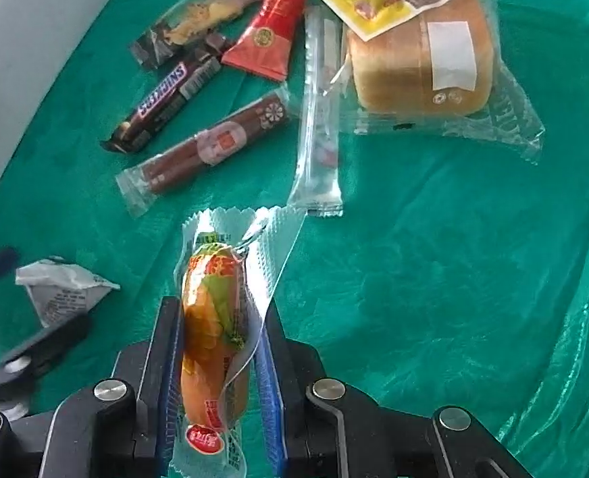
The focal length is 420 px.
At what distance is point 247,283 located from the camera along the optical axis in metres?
0.116

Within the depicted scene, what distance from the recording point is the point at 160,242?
0.225 meters

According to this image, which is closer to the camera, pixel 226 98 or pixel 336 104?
pixel 336 104

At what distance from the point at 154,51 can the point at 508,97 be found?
230mm

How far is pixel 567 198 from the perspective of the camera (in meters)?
0.171

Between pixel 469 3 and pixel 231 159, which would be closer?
pixel 469 3

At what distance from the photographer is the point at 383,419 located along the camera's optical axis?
0.240 feet

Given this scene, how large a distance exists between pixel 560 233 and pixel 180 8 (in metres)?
0.275

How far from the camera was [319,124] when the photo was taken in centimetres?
20.6

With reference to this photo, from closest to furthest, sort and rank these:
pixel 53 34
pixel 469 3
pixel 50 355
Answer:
pixel 469 3, pixel 50 355, pixel 53 34

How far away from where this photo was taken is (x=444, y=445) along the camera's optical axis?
0.066 meters

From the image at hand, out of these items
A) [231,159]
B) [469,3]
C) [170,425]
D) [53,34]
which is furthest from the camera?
[53,34]

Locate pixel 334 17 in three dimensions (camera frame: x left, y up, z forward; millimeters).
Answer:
(-29, 130, 224)

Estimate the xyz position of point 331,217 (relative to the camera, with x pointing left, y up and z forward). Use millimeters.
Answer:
(-18, 10, 203)

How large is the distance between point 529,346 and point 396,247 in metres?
0.079

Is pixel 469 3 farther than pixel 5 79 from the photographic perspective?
No

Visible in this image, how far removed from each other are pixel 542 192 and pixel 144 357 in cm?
18.5

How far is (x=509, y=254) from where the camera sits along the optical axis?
0.174 m

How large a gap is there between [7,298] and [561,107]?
374mm

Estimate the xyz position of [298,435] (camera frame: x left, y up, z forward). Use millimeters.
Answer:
(-2, -37, 73)

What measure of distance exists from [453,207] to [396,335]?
6.4cm

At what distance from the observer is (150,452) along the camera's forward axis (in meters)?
0.065

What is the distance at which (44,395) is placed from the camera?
0.212 meters
